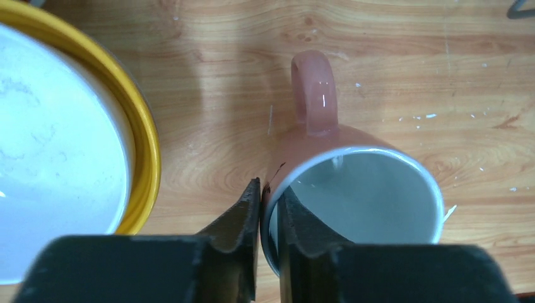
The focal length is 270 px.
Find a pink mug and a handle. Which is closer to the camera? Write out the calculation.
Pink mug: pixel (366, 189), depth ≈ 16.0 cm
Handle: pixel (313, 79), depth ≈ 11.8 cm
Depths: 11.8 < 16.0
Answer: handle
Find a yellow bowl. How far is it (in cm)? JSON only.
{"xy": [43, 26], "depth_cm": 10.4}
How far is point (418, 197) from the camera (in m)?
0.13
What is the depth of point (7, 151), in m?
0.14
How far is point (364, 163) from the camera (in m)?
0.16
